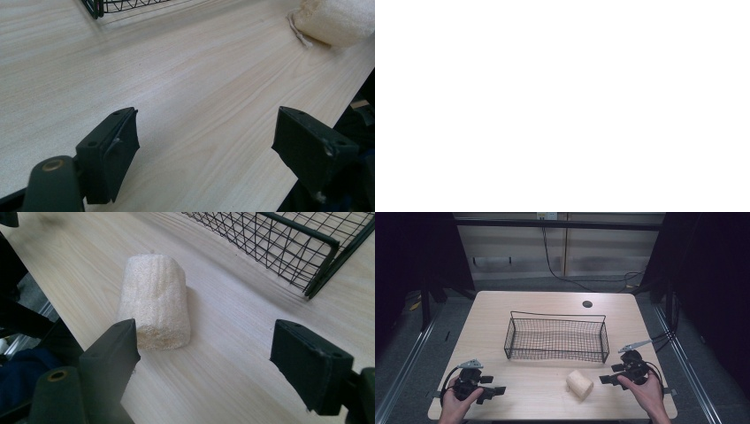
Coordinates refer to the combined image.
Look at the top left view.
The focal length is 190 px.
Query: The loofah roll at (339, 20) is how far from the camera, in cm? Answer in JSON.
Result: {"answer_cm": 22.4}
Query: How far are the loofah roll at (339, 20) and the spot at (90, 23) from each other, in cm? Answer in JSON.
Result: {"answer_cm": 26.9}
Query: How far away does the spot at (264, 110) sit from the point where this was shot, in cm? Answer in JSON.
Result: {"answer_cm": 18.8}
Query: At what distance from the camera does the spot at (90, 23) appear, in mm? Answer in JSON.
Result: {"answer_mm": 156}
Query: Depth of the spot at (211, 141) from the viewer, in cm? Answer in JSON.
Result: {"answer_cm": 15.6}
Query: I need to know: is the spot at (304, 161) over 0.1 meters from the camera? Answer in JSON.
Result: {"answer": false}
